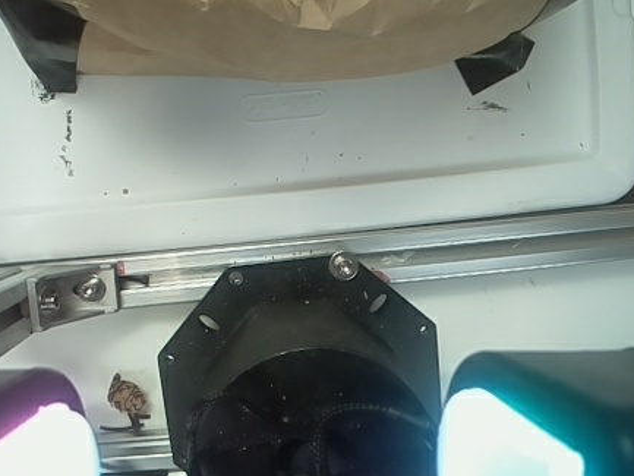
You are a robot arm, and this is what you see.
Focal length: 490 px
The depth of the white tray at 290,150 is 10.4 inches.
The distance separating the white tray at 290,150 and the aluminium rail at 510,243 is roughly 5.4 inches.
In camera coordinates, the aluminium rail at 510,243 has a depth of 11.5 inches.
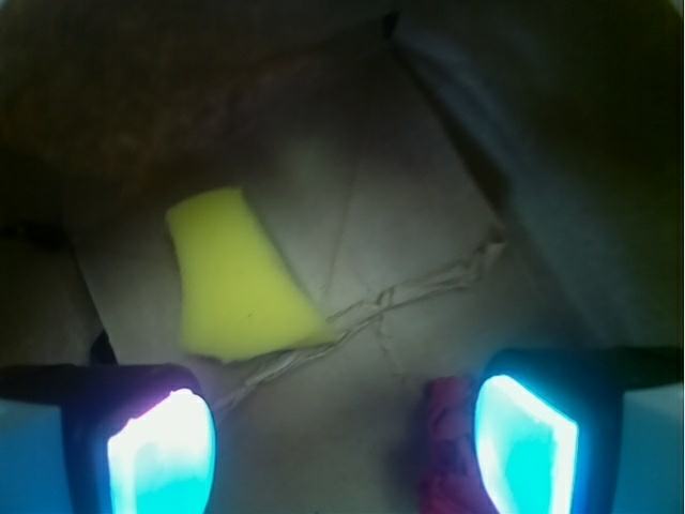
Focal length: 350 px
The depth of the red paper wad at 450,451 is 4.0 inches.
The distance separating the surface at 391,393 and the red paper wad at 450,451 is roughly 1.1 inches.
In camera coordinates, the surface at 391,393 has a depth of 4.8 inches.
